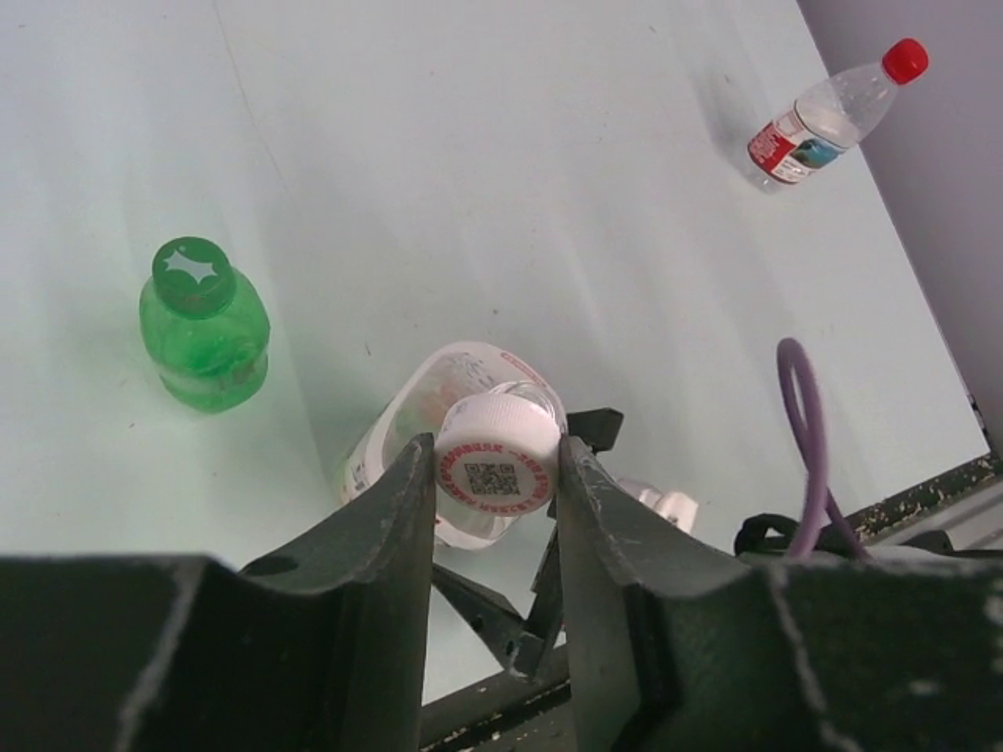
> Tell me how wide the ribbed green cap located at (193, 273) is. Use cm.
I'd put it at 3 cm.
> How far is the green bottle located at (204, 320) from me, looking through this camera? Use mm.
I'd say 272 mm.
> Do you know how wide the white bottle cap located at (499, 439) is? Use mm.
About 28 mm, judging by the image.
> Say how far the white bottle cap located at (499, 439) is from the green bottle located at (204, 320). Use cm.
Best guess: 20 cm.
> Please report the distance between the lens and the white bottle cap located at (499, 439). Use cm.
That's 13 cm.
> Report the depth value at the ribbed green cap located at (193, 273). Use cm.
Approximately 25 cm.
